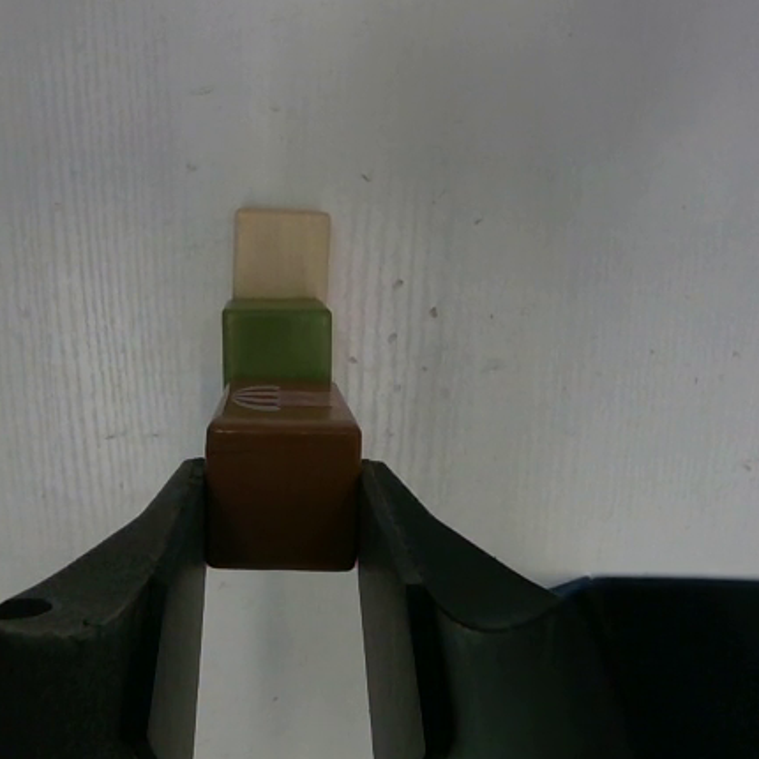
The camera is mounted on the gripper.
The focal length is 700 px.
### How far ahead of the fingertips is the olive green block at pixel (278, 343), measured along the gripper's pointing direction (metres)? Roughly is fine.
0.05 m

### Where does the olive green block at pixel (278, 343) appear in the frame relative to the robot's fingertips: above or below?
above

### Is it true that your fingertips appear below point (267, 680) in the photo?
no

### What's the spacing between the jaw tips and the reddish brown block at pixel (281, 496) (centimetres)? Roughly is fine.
2 cm

